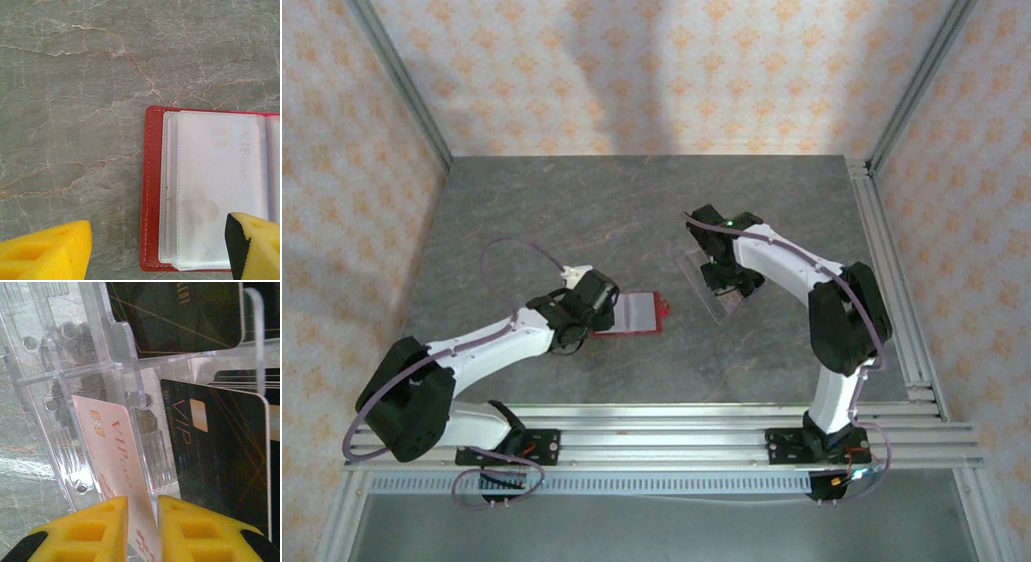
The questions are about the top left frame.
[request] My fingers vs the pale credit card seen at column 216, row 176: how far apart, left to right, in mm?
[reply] 36 mm to the right
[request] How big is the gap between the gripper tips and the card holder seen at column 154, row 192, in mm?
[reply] 53 mm
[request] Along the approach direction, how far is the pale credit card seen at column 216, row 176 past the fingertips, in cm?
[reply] 5.0 cm
